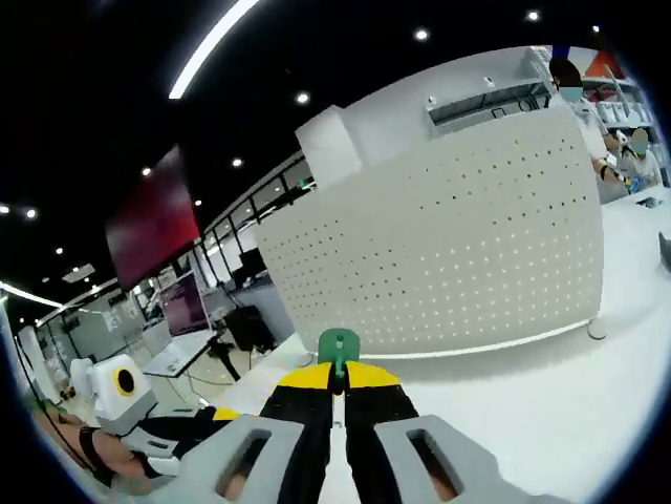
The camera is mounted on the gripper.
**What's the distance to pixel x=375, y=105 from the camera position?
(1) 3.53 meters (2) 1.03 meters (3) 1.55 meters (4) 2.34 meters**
4

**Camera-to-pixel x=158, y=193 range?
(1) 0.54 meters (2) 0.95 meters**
1

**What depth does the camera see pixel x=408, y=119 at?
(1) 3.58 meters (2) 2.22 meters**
2

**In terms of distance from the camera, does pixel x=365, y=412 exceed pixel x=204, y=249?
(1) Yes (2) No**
2

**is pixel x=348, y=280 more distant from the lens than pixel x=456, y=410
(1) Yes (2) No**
1

